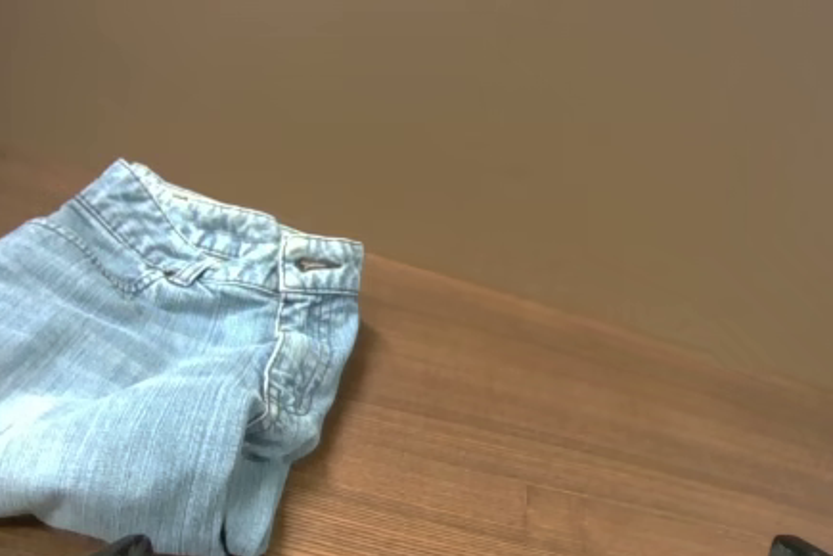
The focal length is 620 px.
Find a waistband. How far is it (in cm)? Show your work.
Pixel: (190, 232)
Edges: (81, 192), (355, 290)
Span in pixels = sqrt((355 - 81)**2 + (290 - 192)**2) = 291 px
Physical span ~ 18.4 cm
Distance = focal length * physical span / span in pixels = 620 * 18.4 / 291 = 39.2 cm
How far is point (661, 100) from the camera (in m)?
0.532
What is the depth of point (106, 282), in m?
0.355
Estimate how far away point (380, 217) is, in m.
0.594
